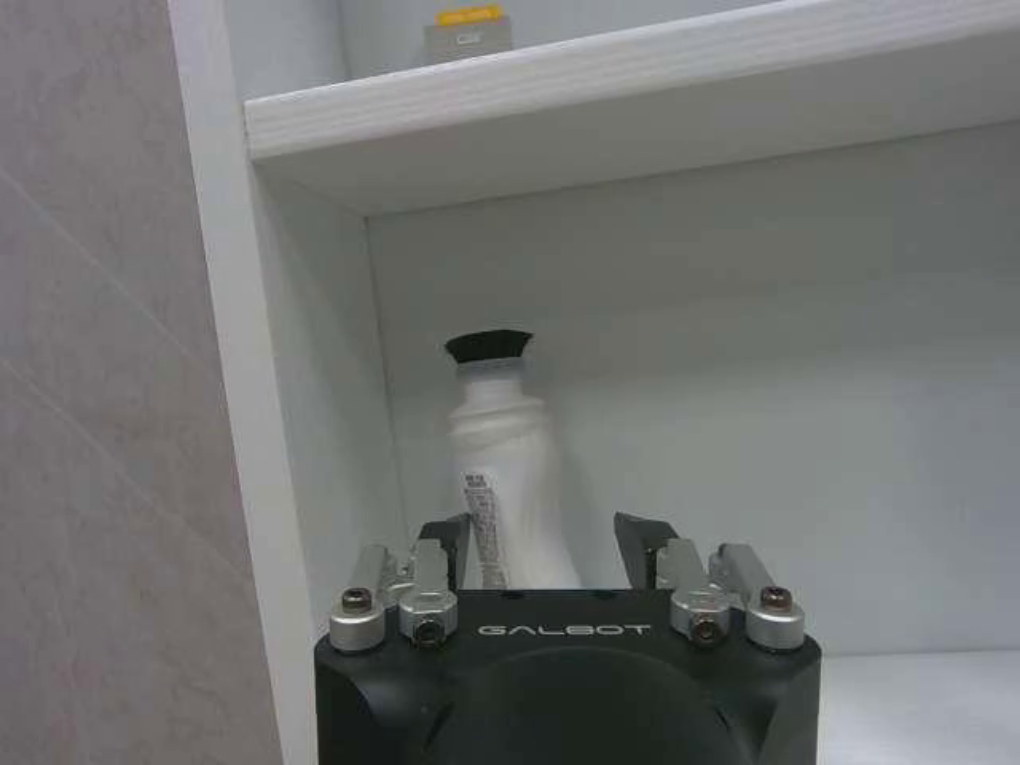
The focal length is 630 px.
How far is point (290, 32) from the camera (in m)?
0.218
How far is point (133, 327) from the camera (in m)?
0.306
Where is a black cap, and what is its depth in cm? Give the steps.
Position in the image: (490, 346)
Opposite edges: (447, 349), (528, 342)
Size in the image = sqrt((528 - 447)^2 + (349 - 342)^2) = 81 px
True size ≈ 2.9 cm
Distance from the camera = focal length * true size / size in the image = 630 * 2.9 / 81 = 22.6 cm
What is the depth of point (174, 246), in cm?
29.9
